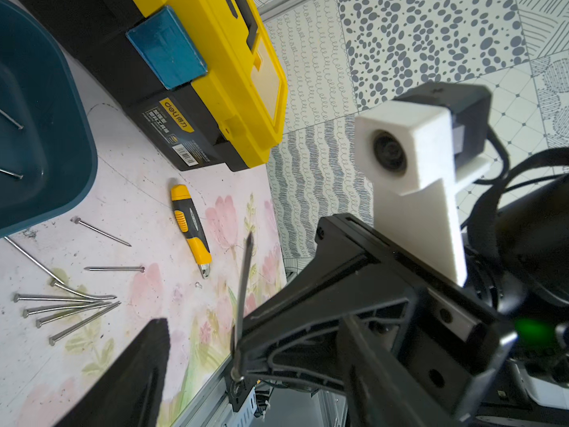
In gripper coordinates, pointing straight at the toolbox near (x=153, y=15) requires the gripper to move up.
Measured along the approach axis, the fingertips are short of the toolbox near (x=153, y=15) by 22 cm.
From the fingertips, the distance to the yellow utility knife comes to 33 cm.
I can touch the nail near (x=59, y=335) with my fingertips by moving 19 cm to the left, 15 cm down and 11 cm forward.
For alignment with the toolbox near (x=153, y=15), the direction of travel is left.
